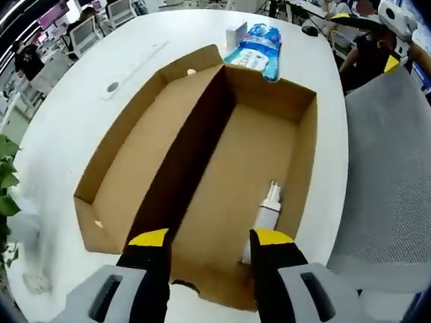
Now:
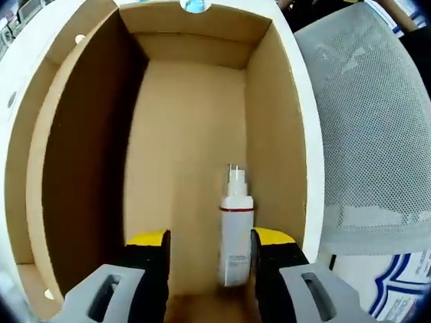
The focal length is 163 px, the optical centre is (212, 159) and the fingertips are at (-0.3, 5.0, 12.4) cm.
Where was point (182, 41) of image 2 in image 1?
[260, 97]
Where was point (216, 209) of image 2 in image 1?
[257, 206]
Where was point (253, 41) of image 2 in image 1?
[303, 107]
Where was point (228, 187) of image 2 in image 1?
[268, 194]
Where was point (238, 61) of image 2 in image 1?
[293, 118]
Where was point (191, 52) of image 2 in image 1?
[264, 105]
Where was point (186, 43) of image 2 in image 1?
[262, 99]
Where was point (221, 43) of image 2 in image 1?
[283, 103]
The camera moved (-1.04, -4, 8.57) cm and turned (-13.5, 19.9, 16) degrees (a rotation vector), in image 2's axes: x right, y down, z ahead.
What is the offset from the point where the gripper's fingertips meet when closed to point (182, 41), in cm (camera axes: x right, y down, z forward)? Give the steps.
Match in image 1: (260, 97)
Lens distortion: too large to triangulate
Depth by eye: about 14.1 cm
Right of the camera: about -3.2 cm
Down from the camera: about -12.9 cm
From the fingertips = (right, down, depth) - fingertips = (-3.2, -12.9, 14.1) - (-0.3, 5.0, 12.4) = (-2.9, -17.9, 1.7) cm
If I closed now, would that point be between the fingertips? no
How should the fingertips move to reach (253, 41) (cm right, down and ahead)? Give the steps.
Match in image 1: (303, 107)
Lens distortion: too large to triangulate
Depth by eye: about 13.7 cm
Right of the camera: about 4.5 cm
Down from the camera: about -12.7 cm
From the fingertips = (right, down, depth) - fingertips = (4.5, -12.7, 13.7) - (-0.3, 5.0, 12.4) = (4.8, -17.7, 1.3) cm
If I closed now, would that point be between the fingertips? no
